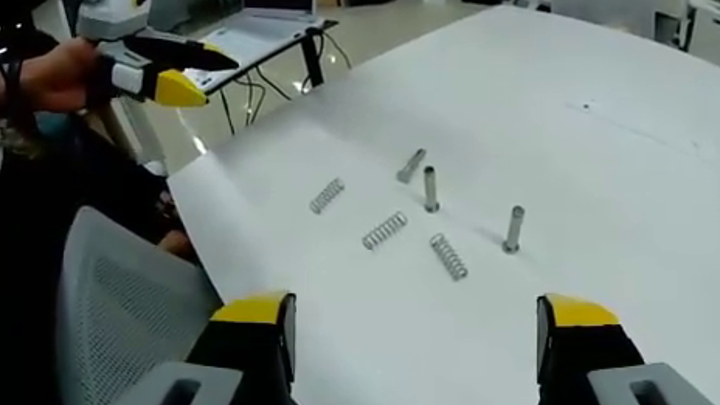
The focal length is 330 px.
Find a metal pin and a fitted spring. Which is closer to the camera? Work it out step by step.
Metal pin: pixel (511, 244), depth ≈ 30.8 cm
Fitted spring: pixel (393, 224), depth ≈ 35.9 cm
Comparison: 30.8 < 35.9
Closer to the camera: metal pin
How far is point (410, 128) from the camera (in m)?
0.510
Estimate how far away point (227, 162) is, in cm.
49.3
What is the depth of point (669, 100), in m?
0.511
